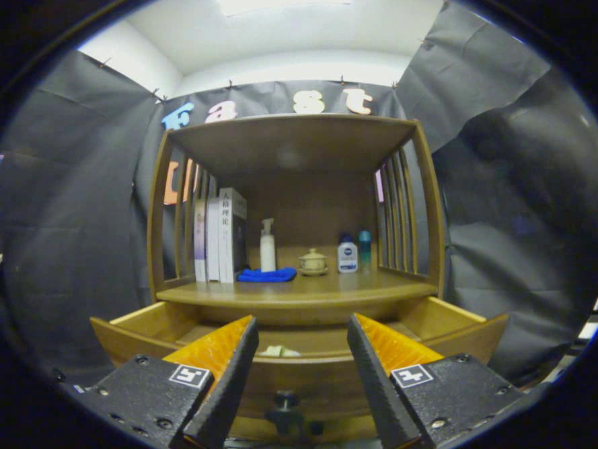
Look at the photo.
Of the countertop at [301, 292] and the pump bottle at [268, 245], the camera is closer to the countertop.
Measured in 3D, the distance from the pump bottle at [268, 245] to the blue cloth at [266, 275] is 13.2 centimeters.
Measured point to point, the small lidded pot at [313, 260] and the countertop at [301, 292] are 20.3 centimeters apart.
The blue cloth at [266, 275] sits 53.1 centimeters from the camera.
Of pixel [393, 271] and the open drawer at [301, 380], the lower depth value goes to the open drawer at [301, 380].
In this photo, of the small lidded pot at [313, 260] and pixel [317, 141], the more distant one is the small lidded pot at [313, 260].
